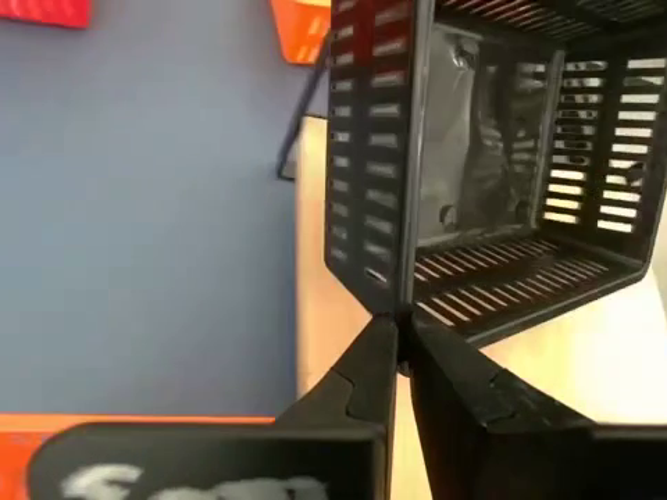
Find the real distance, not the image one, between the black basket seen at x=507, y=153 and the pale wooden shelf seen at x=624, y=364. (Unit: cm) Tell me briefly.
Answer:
About 11.5 centimetres apart.
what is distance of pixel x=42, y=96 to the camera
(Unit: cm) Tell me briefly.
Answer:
The camera is 21.0 centimetres from pixel x=42, y=96.
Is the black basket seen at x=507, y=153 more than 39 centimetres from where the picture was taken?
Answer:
no
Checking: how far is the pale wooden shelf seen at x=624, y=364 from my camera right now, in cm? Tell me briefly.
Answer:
Roughly 20.5 centimetres from the viewpoint.
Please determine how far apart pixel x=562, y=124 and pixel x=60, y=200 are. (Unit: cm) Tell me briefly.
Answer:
About 23.3 centimetres.
